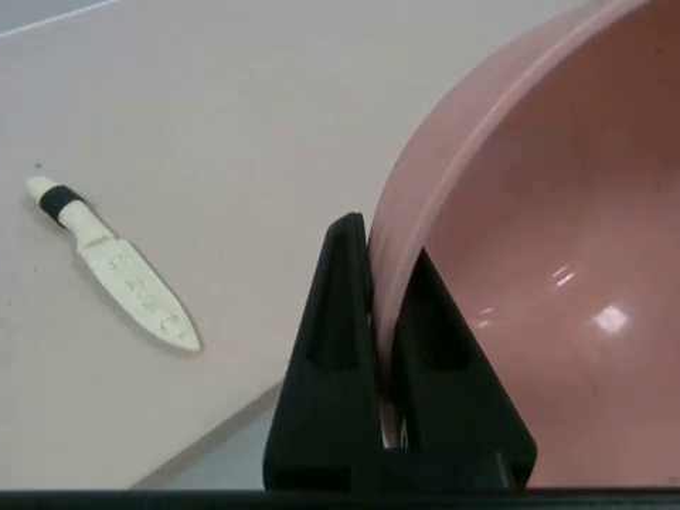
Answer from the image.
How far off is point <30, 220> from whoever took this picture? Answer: roughly 35 cm
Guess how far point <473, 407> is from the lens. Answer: roughly 7 cm
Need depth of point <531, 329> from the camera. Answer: roughly 16 cm
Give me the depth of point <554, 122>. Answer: roughly 14 cm
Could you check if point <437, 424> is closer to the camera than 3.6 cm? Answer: no
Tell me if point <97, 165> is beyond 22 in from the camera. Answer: no
